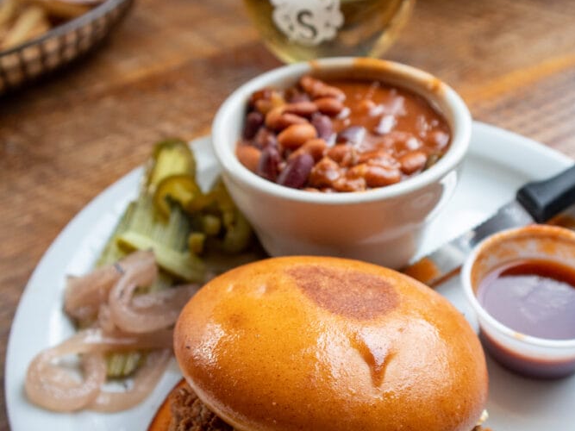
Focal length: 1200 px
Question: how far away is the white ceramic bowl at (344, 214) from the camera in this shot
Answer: The white ceramic bowl at (344, 214) lies at roughly 48.5 centimetres from the camera.

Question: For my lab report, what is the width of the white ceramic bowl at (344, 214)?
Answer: The estimated width of the white ceramic bowl at (344, 214) is 9.7 centimetres.

